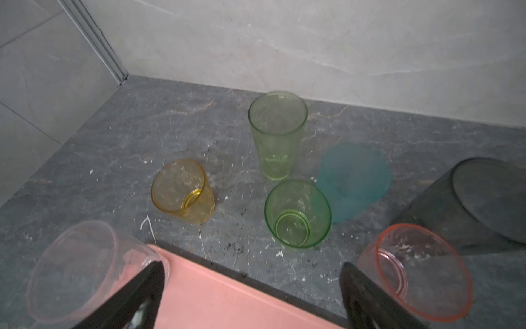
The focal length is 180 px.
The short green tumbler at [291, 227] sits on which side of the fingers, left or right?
right
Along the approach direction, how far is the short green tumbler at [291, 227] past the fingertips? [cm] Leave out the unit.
16.9
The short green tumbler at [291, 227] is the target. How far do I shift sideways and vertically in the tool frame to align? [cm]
right 7.0 / down 14.2
